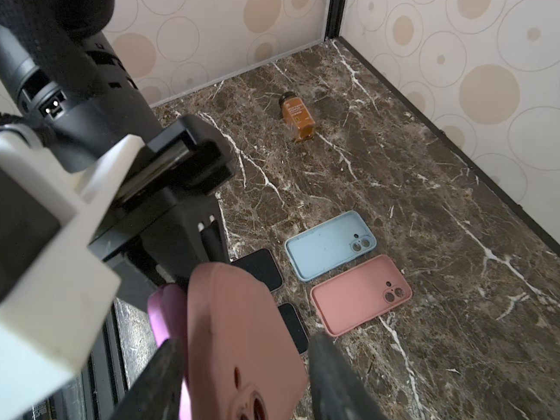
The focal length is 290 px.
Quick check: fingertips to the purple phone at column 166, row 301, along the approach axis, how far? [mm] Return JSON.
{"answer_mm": 27}
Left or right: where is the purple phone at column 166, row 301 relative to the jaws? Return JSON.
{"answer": "left"}
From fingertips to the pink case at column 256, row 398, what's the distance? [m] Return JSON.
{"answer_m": 0.018}
